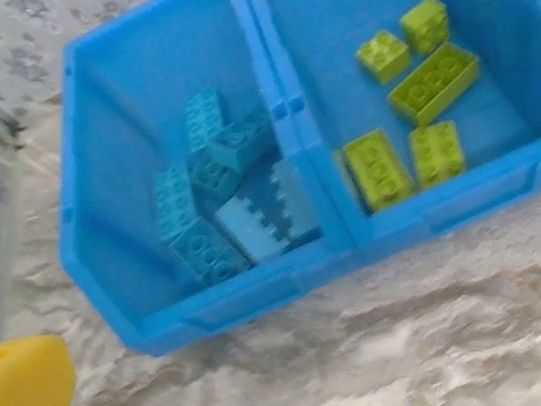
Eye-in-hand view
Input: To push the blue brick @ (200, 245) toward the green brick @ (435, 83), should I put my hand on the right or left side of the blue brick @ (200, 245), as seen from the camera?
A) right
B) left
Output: B
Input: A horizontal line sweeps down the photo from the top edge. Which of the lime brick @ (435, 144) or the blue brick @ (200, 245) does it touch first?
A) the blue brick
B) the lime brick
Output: B
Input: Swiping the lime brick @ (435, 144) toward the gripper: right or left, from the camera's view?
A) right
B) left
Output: B
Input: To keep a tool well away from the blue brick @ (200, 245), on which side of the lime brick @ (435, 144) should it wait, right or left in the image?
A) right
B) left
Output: A
